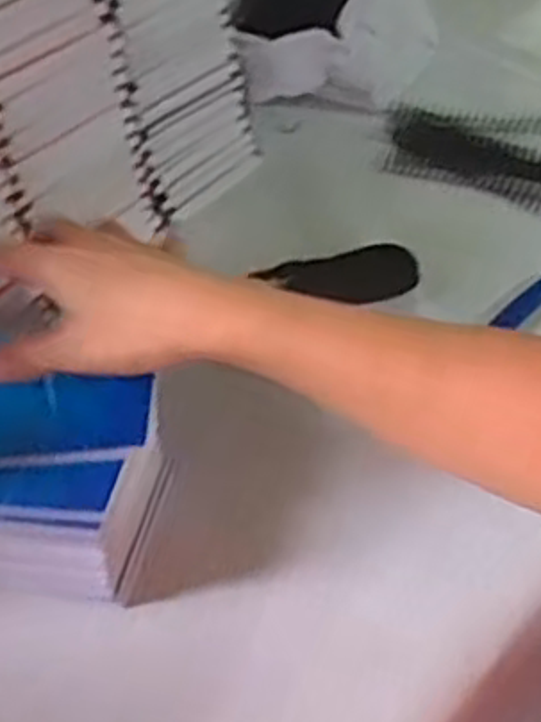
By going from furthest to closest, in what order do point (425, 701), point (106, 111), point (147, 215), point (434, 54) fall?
point (434, 54) > point (147, 215) > point (106, 111) > point (425, 701)

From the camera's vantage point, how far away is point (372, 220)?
670 mm

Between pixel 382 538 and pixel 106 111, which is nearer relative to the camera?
pixel 382 538

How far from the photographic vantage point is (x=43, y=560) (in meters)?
0.486

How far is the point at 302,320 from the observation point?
16.87 inches

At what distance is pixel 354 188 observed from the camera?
2.261 feet

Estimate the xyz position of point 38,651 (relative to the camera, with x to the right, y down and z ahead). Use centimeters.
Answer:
(-10.8, 13.6, 49.0)

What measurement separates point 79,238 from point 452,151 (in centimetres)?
31.3

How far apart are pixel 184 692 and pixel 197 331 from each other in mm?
166

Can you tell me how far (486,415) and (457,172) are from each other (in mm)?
309

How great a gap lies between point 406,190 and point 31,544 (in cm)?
34.7

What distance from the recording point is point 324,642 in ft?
1.552

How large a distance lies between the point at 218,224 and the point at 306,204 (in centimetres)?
6.0

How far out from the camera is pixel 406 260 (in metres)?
0.617

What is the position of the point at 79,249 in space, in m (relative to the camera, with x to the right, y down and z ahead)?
(-0.084, -0.049, 0.459)

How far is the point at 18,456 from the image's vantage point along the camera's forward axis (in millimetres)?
488

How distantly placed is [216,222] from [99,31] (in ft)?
0.519

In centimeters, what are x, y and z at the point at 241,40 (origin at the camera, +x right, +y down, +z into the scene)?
(-1.8, -20.8, 66.5)

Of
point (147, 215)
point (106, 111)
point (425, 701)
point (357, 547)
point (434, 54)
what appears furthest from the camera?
point (434, 54)

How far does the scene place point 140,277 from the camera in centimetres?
44.3

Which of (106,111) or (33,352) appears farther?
(106,111)

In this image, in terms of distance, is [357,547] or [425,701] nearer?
[425,701]

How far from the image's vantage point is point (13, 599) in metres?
0.507
